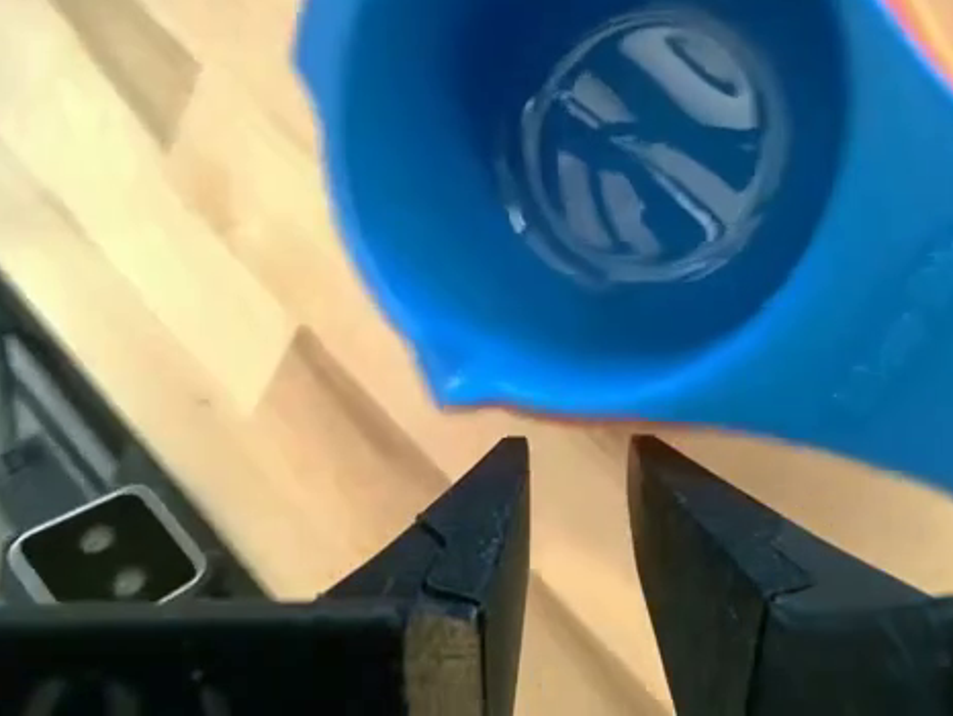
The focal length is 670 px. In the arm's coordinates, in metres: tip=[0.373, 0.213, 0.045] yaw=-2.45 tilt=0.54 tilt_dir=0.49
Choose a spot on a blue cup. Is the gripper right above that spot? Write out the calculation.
Blue cup: pixel (694, 221)
Going straight down, the gripper lands at: (676, 387)
Offset right in the picture ≈ 0.003 m
Offset up in the picture ≈ 0.038 m
Picture right, in the arm's axes = (cos(yaw), sin(yaw)) = (cos(-2.45), sin(-2.45)) = (-0.770, -0.638)
Picture up, in the arm's axes = (-sin(yaw), cos(yaw)) = (0.638, -0.770)
Move = offset right × picture right + offset up × picture up = 0.003 × (-0.770, -0.638) + 0.038 × (0.638, -0.770) = (0.022, -0.031) m
Target = tip + move = (0.373, 0.213) + (0.022, -0.031) = (0.395, 0.182) m
Length of the move = √(0.022² + (-0.031)²) = 0.038 m
Lined up (within 0.02 m)? 0.038 ≥ 0.02, so no
